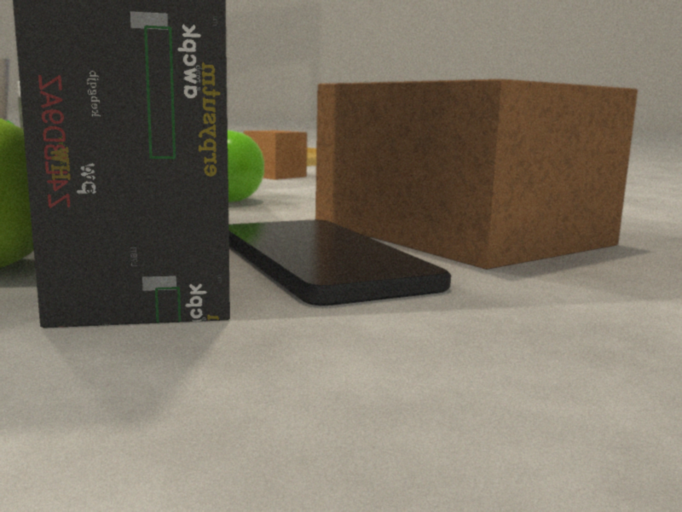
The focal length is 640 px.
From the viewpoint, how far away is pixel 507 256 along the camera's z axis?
1.036 feet

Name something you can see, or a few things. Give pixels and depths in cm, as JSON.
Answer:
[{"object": "block", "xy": [282, 153], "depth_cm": 66.3}, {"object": "box", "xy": [476, 165], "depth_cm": 30.7}]

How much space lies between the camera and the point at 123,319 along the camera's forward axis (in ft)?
0.717

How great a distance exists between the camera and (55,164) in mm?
203

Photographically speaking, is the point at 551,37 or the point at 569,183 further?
the point at 551,37

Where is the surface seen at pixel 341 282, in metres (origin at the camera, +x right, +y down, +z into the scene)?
(0.000, 0.010, 0.249)

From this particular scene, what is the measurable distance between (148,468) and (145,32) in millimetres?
134

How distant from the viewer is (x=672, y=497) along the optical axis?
0.128 meters

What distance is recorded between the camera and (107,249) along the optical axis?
0.212m

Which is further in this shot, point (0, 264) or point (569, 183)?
point (569, 183)

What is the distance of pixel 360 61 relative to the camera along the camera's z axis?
3.493m

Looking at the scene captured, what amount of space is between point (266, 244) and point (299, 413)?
16.3cm

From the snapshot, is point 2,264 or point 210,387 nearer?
point 210,387

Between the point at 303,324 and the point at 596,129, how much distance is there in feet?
0.684

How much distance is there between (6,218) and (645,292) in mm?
270

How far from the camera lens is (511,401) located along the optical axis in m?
0.169

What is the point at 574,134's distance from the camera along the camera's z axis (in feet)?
1.077

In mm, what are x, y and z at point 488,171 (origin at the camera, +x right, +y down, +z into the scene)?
(70, -40, 301)
